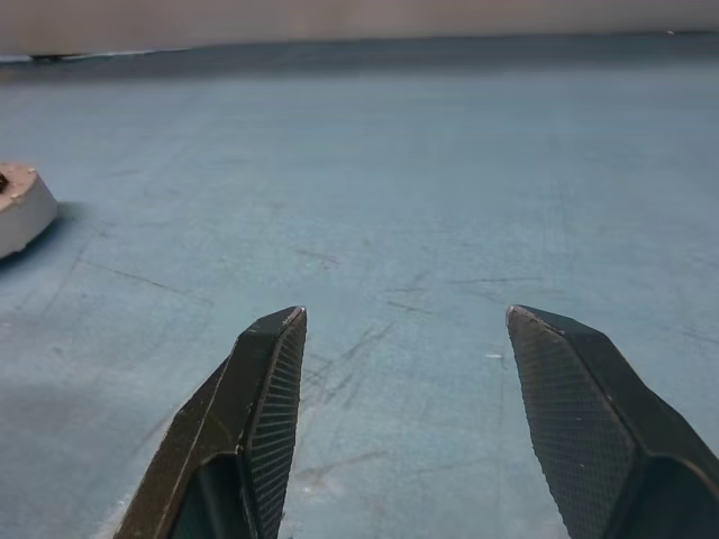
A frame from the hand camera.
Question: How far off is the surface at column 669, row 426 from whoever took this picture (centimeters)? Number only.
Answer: 6.3

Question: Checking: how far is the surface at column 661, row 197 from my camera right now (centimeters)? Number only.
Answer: 26.7

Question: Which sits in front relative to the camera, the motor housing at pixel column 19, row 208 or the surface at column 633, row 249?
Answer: surface at column 633, row 249

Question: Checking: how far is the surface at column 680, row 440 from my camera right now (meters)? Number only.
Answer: 0.061

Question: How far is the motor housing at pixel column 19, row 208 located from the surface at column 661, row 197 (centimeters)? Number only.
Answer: 39.5

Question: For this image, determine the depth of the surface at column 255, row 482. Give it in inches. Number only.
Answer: 2.6

